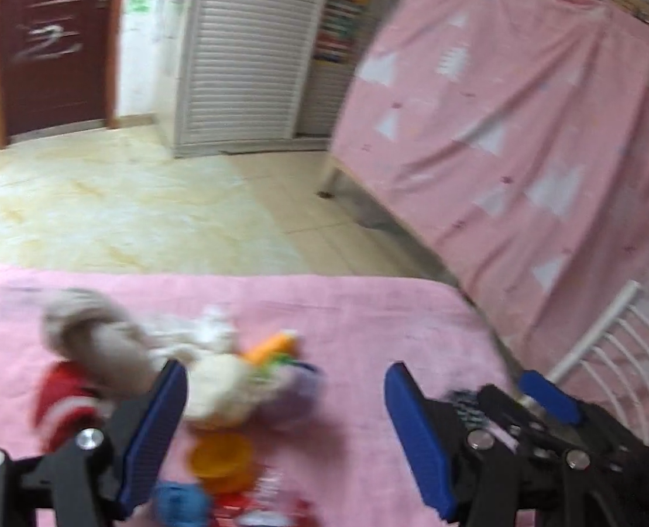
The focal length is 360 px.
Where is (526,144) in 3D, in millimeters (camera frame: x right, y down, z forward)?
(762, -445, 1142)

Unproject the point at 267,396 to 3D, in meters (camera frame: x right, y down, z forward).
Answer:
(-0.033, 0.080, 0.204)

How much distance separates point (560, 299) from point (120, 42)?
2651 mm

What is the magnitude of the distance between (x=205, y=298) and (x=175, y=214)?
1.409m

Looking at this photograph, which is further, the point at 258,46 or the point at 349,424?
the point at 258,46

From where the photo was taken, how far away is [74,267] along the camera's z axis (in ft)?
3.814

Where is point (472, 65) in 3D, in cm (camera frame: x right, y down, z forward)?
(61.9, -80.1, 122.1)

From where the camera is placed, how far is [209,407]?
19.7cm

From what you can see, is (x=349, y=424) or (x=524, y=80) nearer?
(x=349, y=424)

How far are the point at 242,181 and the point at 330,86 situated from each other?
37.20 inches

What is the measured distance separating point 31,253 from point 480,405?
1.604 metres

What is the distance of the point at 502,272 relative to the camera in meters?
1.228

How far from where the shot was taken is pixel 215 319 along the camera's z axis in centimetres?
26.6

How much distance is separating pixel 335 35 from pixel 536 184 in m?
1.570

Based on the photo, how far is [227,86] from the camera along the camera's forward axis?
5.945 ft

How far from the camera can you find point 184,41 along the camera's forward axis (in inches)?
58.35

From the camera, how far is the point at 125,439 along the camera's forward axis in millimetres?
68

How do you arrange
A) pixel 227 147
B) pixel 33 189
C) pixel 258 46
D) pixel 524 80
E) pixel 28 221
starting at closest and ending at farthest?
pixel 524 80 < pixel 28 221 < pixel 33 189 < pixel 258 46 < pixel 227 147

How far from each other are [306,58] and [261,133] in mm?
564

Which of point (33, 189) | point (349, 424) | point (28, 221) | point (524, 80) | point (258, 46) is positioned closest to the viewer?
point (349, 424)

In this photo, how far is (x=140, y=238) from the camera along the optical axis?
138.3 centimetres

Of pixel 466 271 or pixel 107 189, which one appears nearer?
pixel 466 271

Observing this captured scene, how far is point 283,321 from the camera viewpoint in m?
0.309
